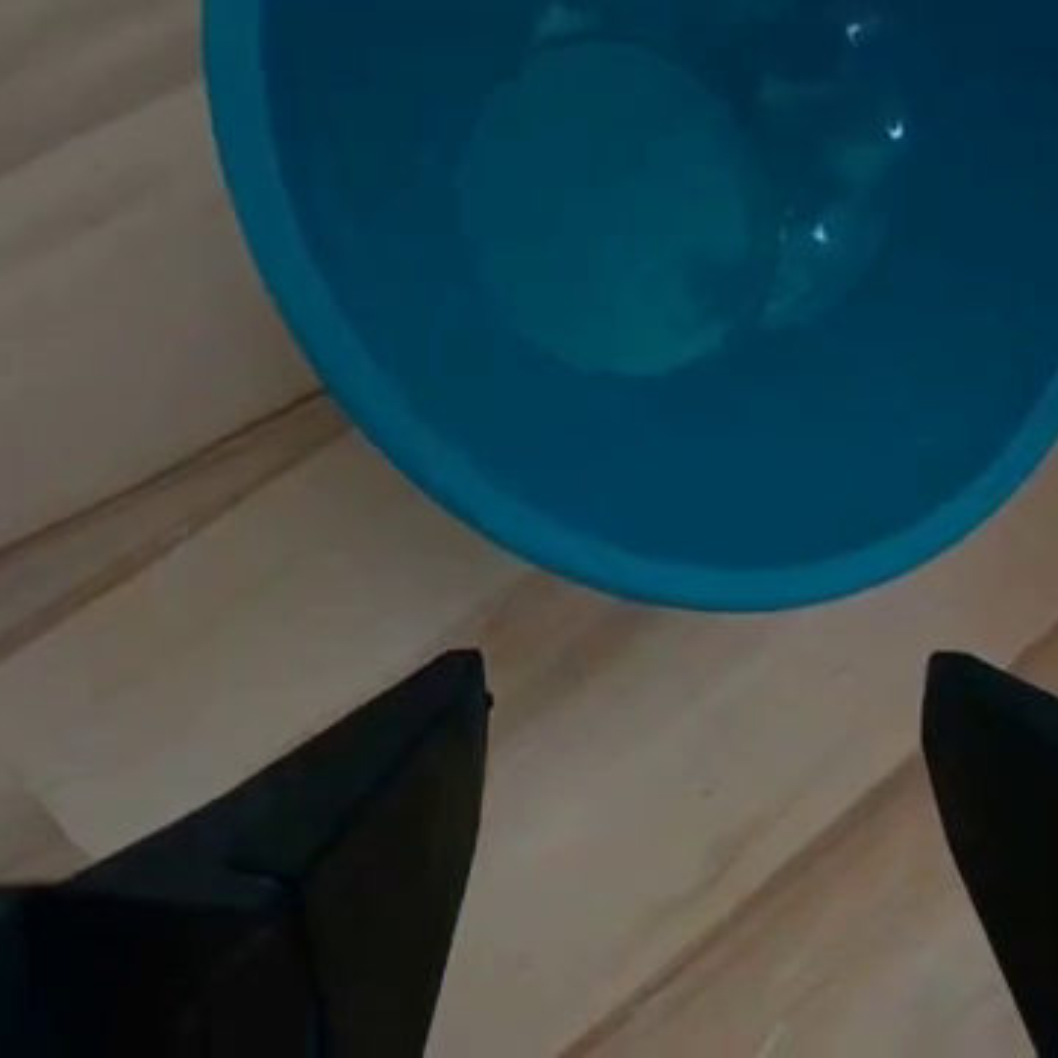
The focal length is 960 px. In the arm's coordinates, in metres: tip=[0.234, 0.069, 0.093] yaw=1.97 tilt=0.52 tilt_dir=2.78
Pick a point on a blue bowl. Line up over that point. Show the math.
Blue bowl: at (665, 268)
Going straight down, the gripper lands at: (525, 640)
Gap right in the picture: about 0.026 m
Gap up in the picture: about 0.076 m
Picture right, in the arm's axes = (cos(yaw), sin(yaw)) = (cos(1.97), sin(1.97)) = (-0.389, 0.921)
Picture up, in the arm's axes = (-sin(yaw), cos(yaw)) = (-0.921, -0.389)
Move = gap right * picture right + gap up * picture up = 0.026 * (-0.389, 0.921) + 0.076 * (-0.921, -0.389) = (-0.080, -0.006) m
Goal = tip + move = (0.234, 0.069) + (-0.080, -0.006) = (0.154, 0.063) m
Distance to move = sqrt((-0.080)^2 + (-0.006)^2) = 0.080 m
Lined up already (within 0.02 m)? 0.080 >= 0.02, so no
